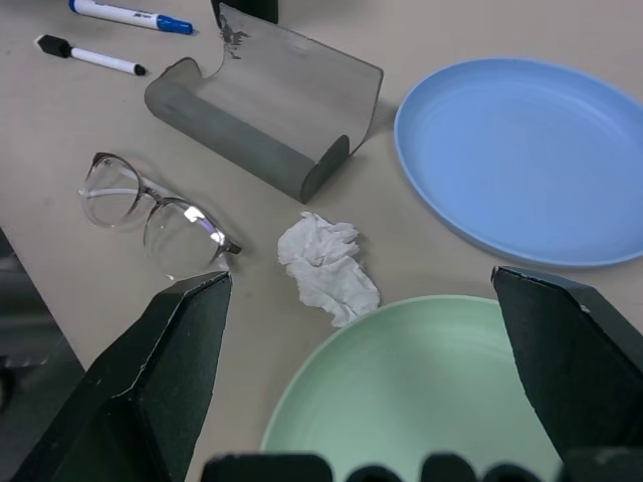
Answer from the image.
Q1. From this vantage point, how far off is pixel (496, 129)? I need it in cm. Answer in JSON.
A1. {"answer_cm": 30.0}

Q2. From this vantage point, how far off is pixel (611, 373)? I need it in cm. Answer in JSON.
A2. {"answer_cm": 6.2}

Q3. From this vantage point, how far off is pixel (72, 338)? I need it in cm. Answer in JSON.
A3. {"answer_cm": 21.9}

